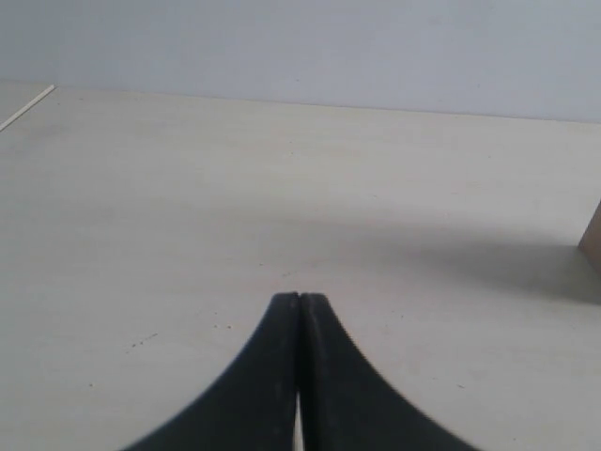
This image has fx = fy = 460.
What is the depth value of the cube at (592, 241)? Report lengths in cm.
41.4 cm
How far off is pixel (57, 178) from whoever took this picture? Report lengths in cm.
47.4 cm
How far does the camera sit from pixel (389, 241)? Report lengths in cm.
41.7 cm
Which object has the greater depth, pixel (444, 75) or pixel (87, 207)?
Pixel (444, 75)
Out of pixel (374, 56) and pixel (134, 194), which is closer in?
Pixel (134, 194)
